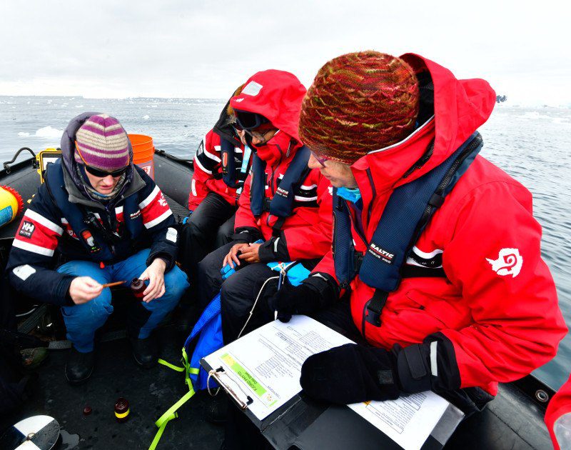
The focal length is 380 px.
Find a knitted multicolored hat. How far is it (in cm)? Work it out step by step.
Location: (359, 105)
Edges: (302, 141), (413, 72)
Size in pixels = √((413 − 302)² + (141 − 72)²) = 131 px
True size ≈ 22.6 cm
Depth = focal length × true size ÷ size in pixels = 380 × 22.6 ÷ 131 = 65.6 cm
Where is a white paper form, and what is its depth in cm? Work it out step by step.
Location: (273, 360)
Edges: (229, 386), (329, 328)
Size in pixels = √((329 − 229)² + (386 − 328)²) = 116 px
True size ≈ 22.9 cm
Depth = focal length × true size ÷ size in pixels = 380 × 22.9 ÷ 116 = 75.0 cm
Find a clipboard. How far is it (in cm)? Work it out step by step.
Location: (245, 397)
Edges: (199, 361), (278, 417)
Size in pixels = √((278 − 199)² + (417 − 361)²) = 97 px
True size ≈ 16.9 cm
Depth = focal length × true size ÷ size in pixels = 380 × 16.9 ÷ 97 = 66.2 cm
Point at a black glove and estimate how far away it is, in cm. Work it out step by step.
Location: (351, 375)
Edges: (301, 376), (397, 374)
Size in pixels = √((397 − 301)² + (376 − 374)²) = 96 px
True size ≈ 17.3 cm
Depth = focal length × true size ÷ size in pixels = 380 × 17.3 ÷ 96 = 68.5 cm
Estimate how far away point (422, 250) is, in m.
0.77
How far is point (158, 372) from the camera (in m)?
1.26
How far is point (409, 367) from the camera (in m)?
0.69
